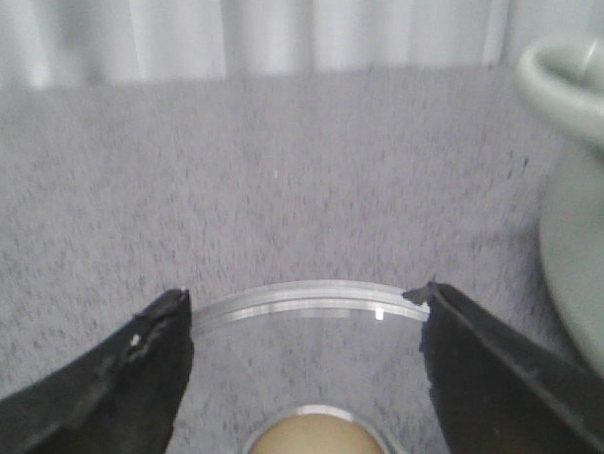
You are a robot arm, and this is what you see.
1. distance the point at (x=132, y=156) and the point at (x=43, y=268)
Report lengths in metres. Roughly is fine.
roughly 0.13 m
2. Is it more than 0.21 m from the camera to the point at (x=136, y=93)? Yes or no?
yes
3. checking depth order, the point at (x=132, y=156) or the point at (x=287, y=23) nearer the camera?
the point at (x=132, y=156)
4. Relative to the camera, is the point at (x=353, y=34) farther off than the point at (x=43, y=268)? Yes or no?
yes
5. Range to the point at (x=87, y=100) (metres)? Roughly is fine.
roughly 0.49 m
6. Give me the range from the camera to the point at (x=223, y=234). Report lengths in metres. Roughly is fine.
roughly 0.31 m
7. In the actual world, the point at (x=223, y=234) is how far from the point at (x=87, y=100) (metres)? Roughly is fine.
roughly 0.28 m
